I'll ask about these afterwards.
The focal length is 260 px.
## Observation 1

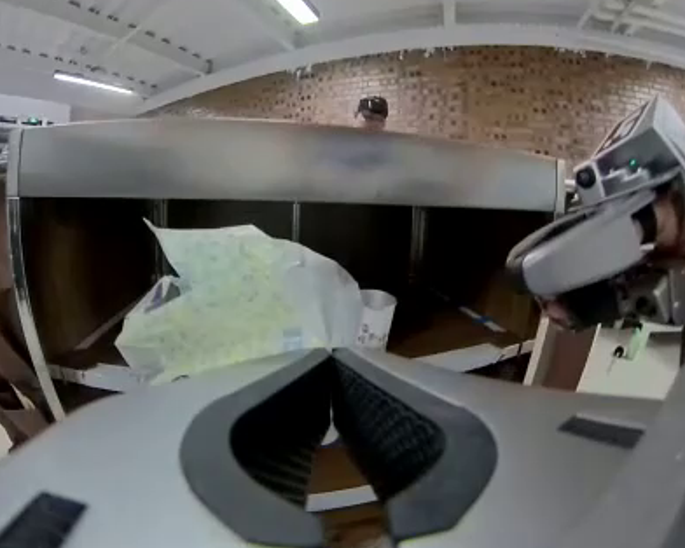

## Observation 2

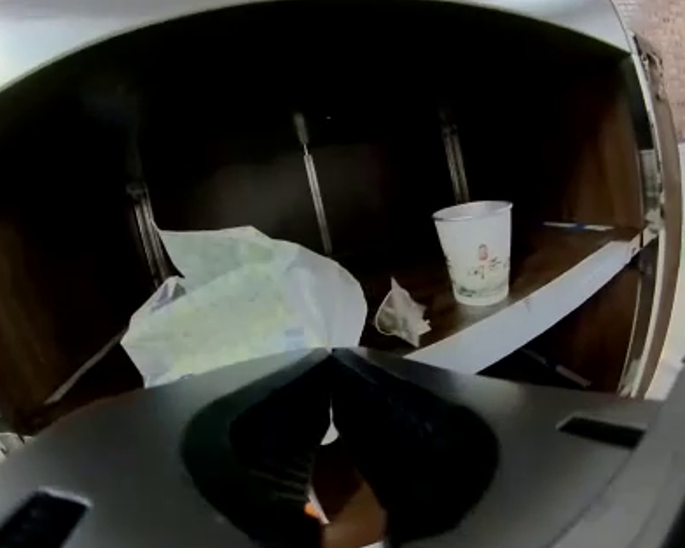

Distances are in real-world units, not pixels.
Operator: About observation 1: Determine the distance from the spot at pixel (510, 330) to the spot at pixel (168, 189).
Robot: 0.563 m.
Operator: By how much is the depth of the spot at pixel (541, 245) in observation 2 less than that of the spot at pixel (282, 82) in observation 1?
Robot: 1.742 m.
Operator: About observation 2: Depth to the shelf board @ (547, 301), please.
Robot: 0.212 m.
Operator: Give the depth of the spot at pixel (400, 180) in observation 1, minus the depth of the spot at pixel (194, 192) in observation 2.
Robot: -0.151 m.
